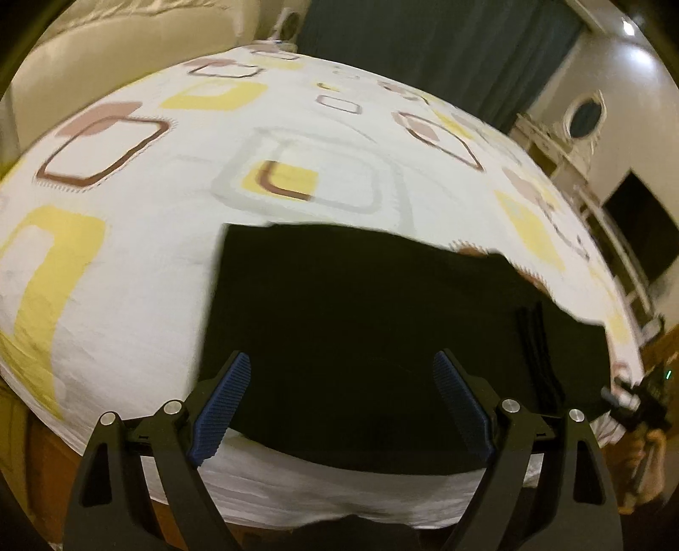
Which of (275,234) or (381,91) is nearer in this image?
(275,234)

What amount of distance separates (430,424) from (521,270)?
1.043 feet

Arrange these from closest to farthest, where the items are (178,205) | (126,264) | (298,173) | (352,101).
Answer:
(126,264), (178,205), (298,173), (352,101)

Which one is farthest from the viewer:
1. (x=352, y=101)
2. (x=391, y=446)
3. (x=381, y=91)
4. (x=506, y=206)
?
(x=381, y=91)

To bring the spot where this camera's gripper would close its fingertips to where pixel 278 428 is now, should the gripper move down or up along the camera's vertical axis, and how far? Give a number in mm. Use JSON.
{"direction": "down", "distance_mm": 50}

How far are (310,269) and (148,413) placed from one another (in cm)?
16.2

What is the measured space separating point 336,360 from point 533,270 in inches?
15.40

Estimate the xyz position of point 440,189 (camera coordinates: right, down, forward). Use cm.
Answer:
(16.4, -15.9, 39.4)

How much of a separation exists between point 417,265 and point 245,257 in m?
0.151

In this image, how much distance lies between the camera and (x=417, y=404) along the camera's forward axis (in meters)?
0.156

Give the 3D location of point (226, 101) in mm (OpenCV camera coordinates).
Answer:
(-242, -382, 403)

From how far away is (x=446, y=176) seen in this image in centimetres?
43.8

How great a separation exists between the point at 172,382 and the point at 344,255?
165 mm

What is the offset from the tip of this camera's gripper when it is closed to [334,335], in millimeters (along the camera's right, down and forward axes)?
(-5, 1, 45)

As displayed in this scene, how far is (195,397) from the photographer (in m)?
0.073

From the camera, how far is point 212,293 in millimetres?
178

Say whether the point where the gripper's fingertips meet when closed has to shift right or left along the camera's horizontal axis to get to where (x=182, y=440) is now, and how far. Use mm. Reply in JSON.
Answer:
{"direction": "left", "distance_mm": 46}

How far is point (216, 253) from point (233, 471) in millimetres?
171

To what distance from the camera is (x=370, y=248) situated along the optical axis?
0.227 m

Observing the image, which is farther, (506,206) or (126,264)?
(506,206)

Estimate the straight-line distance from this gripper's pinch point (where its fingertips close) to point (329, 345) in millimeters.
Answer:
42

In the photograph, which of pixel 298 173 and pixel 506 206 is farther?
pixel 506 206

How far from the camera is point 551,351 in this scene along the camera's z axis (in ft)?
0.653

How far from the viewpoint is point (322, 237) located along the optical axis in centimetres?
22.1

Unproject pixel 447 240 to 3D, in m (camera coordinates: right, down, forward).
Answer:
(0.135, -0.055, 0.311)

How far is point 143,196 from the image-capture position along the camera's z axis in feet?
0.700

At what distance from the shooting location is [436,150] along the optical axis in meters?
0.523
